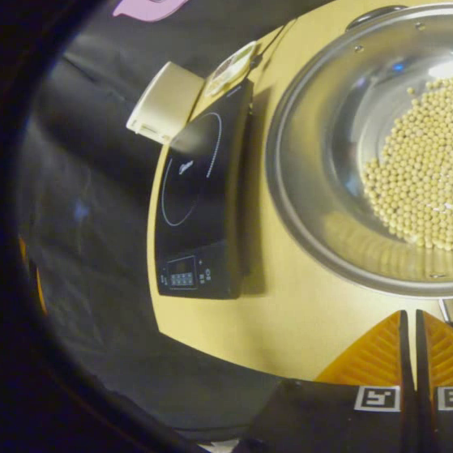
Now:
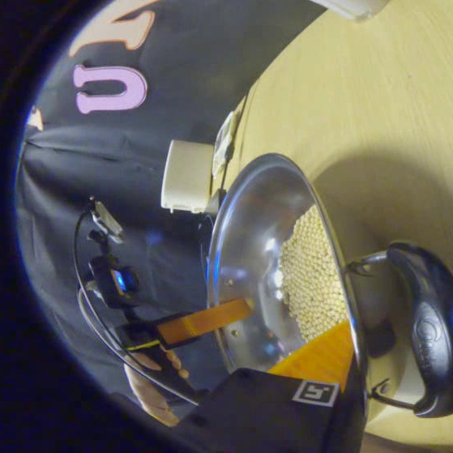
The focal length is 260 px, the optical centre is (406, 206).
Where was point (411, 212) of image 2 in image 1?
out of view
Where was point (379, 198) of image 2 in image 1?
out of view
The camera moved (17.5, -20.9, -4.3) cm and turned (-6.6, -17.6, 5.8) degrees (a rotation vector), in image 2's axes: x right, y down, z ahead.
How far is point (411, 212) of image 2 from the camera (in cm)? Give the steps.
In image 1: out of view, so can't triangulate
Estimated depth ≈ 19.7 cm
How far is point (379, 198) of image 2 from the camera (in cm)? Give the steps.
In image 1: out of view, so can't triangulate
Estimated depth ≈ 21.8 cm
